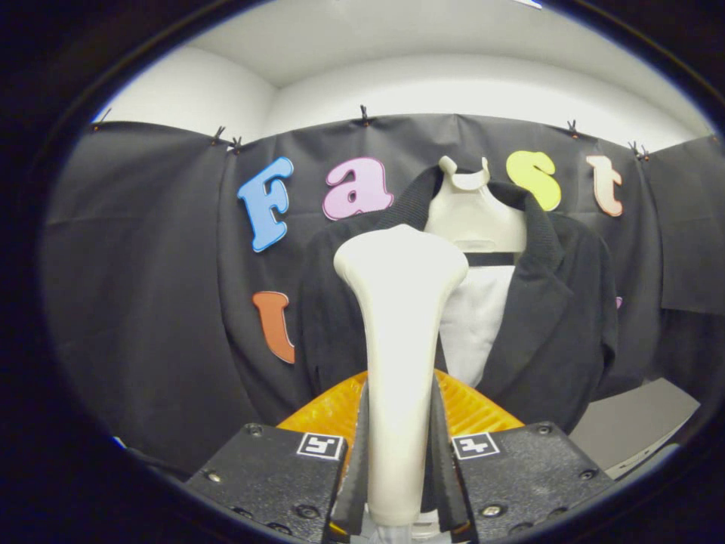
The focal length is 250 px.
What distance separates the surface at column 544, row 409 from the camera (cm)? 19.2 cm or so.
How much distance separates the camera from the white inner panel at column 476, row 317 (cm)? Looks like 22.7 cm.
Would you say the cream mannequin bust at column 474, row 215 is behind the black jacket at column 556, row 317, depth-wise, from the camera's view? Yes.
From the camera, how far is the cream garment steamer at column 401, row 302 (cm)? Close to 12.6 cm.
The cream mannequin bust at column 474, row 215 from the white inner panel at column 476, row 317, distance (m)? Roughly 0.131 m.
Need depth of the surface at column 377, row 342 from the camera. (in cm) Close to 12.0 cm.
